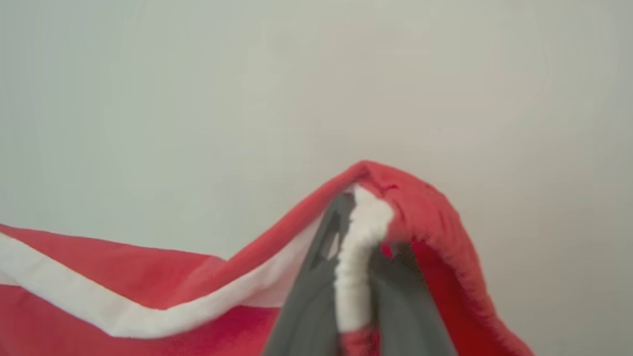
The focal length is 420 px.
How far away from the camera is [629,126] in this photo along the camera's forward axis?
24.3 centimetres

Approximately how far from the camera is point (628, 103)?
237 millimetres

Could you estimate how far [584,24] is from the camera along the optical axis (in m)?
0.235

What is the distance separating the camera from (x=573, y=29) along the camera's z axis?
24.1 cm

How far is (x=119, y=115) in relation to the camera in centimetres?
57.5
